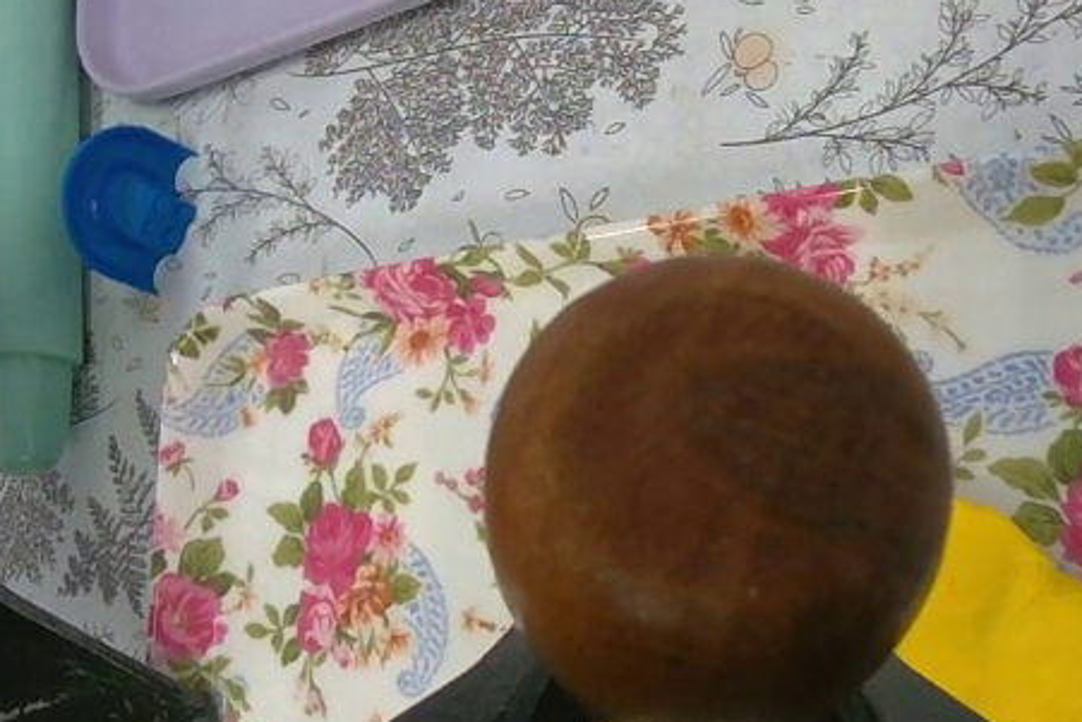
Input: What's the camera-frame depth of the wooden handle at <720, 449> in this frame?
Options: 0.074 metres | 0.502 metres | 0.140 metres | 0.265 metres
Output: 0.074 metres
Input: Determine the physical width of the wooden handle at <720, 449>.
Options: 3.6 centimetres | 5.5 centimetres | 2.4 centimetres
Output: 3.6 centimetres
